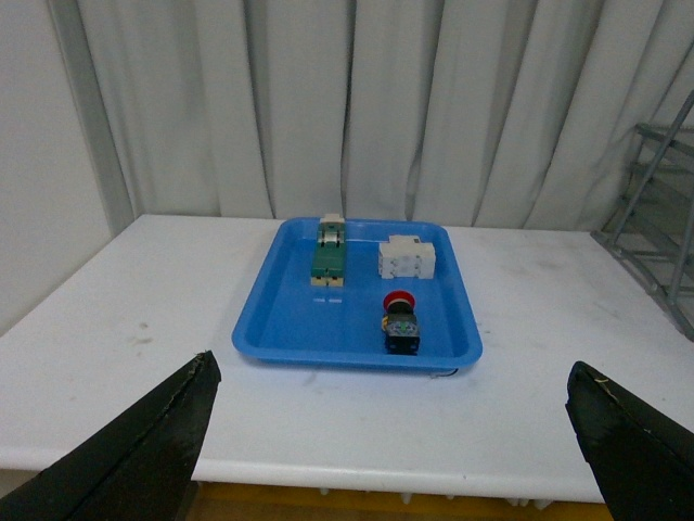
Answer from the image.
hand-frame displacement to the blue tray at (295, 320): 7.1 cm left, 25.1 cm down, 34.7 cm forward.
